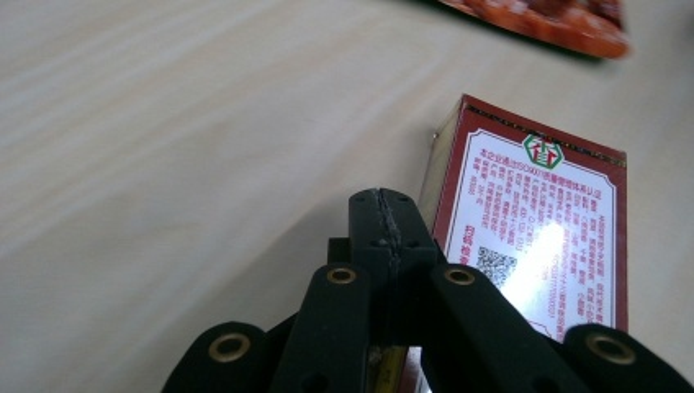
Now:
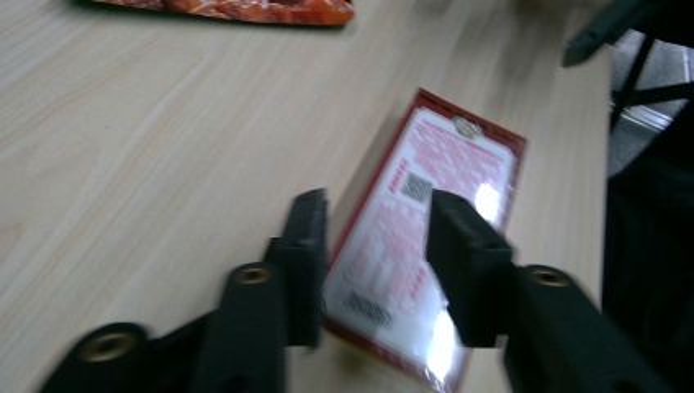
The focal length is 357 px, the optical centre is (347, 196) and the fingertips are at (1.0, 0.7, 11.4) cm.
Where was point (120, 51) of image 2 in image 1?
[338, 24]
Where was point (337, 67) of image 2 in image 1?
[590, 117]
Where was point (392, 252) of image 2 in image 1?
out of view
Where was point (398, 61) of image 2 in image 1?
[667, 130]
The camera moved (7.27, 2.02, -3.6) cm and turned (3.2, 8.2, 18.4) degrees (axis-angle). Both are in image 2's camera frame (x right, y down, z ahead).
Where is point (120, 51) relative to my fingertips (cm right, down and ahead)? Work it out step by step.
Same point in image 1: (338, 24)
Lens distortion: small
Without the rotation = (338, 24) rotated by (-3.2, -8.2, -18.4) degrees = (237, 63)
Disparity in x = 237 - 120 = 117 px
Pixels from centre = 237 - 347 = -110 px
Depth = (focal length × move right - pixels from centre × move ahead) / disparity = (357 × 7.27 - (-110) × (-3.6)) / 117 = (2595.39 - 396) / 117 = 2199.39 / 117 = 18.8 cm
Right of the camera ≈ -12.1 cm
Down from the camera ≈ -7.7 cm
From the fingertips = (right, down, depth) - fingertips = (-12.1, -7.7, 18.8) - (1.0, 0.7, 11.4) = (-13.1, -8.4, 7.4) cm
Between the fingers? no
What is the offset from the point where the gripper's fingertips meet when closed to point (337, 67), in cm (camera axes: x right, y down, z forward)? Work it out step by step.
Same point in image 1: (590, 117)
Lens distortion: small
Without the rotation = (590, 117) rotated by (-3.2, -8.2, -18.4) degrees = (489, 84)
Disparity in x = 489 - 337 = 152 px
Pixels from centre = 489 - 347 = 142 px
Depth = (focal length × move right - pixels from centre × move ahead) / disparity = (357 × 7.27 - 142 × (-3.6)) / 152 = (2595.39 - (-511.2)) / 152 = 3106.59 / 152 = 20.4 cm
Right of the camera = (x - centre x) × depth / focal length = (337 - 347) × 20.4 / 357 = -0.6 cm
Down from the camera = (y - centre y) × depth / focal length = (67 - 196) × 20.4 / 357 = -7.4 cm
From the fingertips = (right, down, depth) - fingertips = (-0.6, -7.4, 20.4) - (1.0, 0.7, 11.4) = (-1.6, -8.1, 9.0) cm
Between the fingers? no
